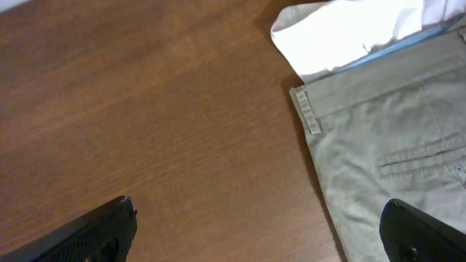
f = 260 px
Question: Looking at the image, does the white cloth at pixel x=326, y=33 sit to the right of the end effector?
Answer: Yes

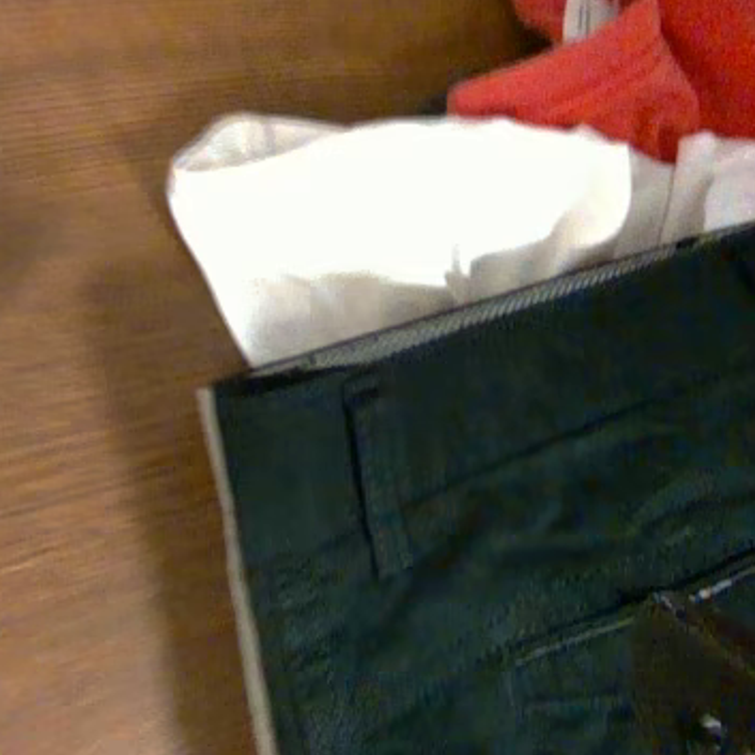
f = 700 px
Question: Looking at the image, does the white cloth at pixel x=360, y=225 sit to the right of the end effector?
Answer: Yes

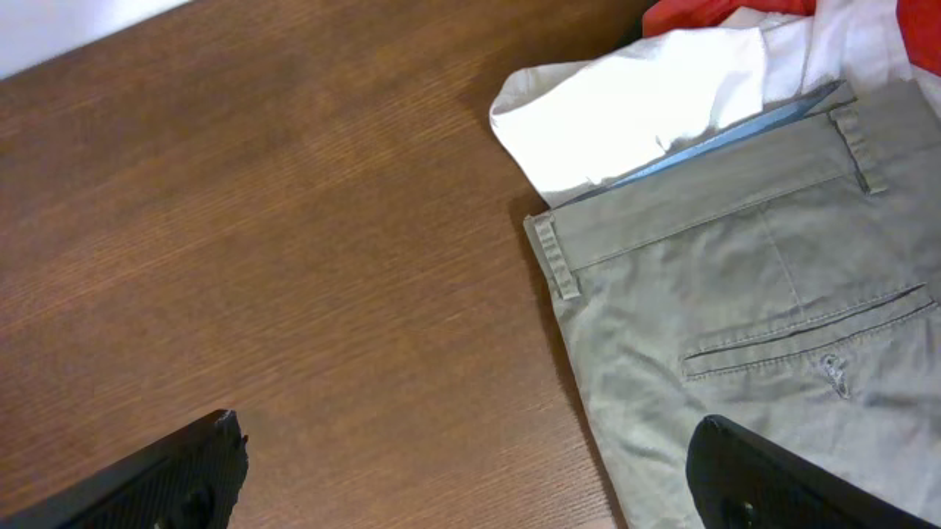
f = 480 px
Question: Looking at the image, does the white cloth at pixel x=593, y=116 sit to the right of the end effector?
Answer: Yes

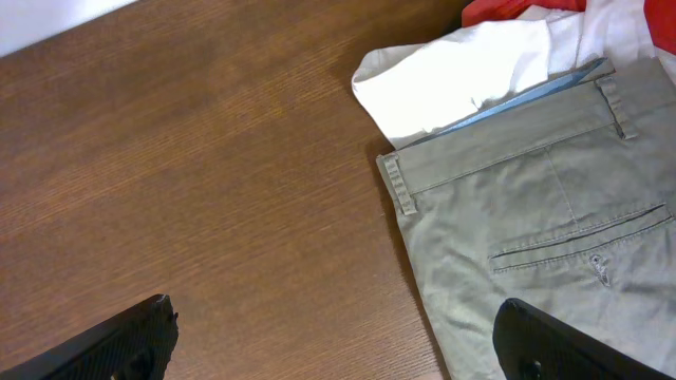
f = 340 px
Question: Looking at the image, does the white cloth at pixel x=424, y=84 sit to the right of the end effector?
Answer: Yes

